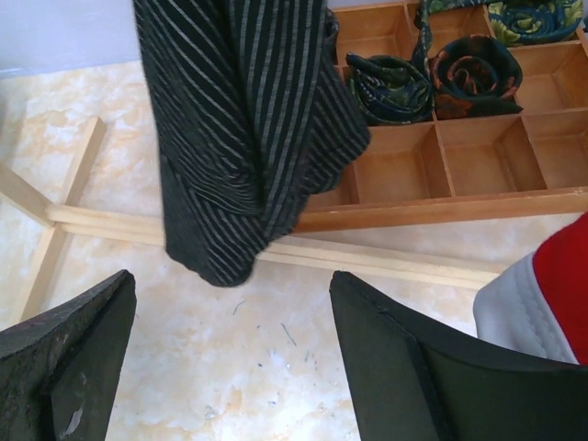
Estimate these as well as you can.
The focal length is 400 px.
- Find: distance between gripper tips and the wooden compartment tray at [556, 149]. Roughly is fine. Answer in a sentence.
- The gap between the jaw tips and the wooden compartment tray is about 434 mm.
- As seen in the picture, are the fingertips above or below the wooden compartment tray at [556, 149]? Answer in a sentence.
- The fingertips appear below the wooden compartment tray at [556, 149] in the picture.
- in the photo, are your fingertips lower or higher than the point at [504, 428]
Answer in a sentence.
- In the photo, the fingertips appear higher than the point at [504, 428].
